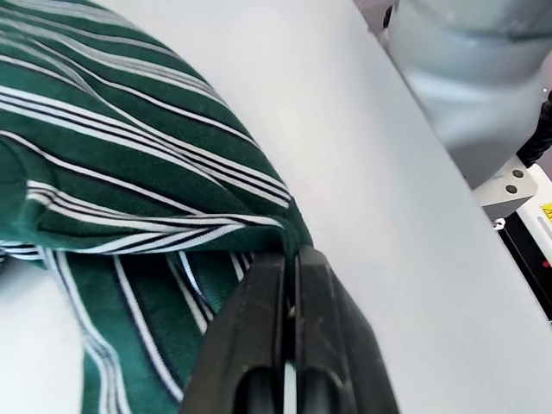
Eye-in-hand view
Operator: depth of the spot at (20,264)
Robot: Approximately 120 millimeters
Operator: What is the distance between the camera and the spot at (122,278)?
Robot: Approximately 97 millimeters
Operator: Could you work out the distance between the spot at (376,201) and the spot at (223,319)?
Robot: Approximately 97 millimeters
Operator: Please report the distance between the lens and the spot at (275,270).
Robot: Approximately 72 millimeters
